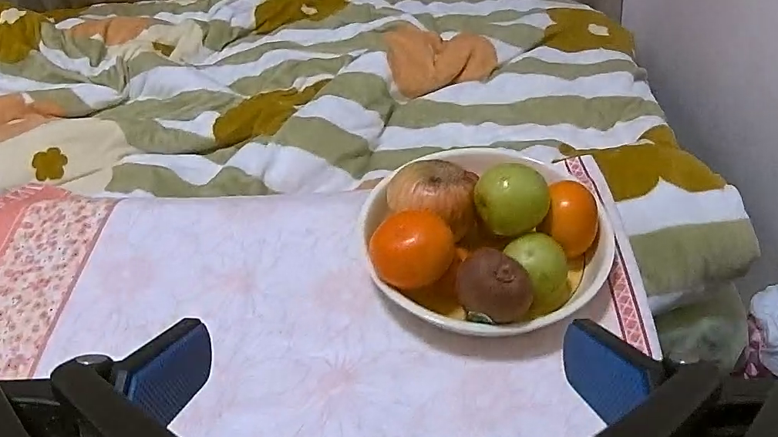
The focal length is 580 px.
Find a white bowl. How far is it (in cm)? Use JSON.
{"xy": [587, 287], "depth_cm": 40.1}
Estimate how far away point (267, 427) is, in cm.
35.3
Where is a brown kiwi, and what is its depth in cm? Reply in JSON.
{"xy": [492, 287], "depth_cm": 35.5}
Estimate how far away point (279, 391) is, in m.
0.37
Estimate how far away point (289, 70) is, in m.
1.06
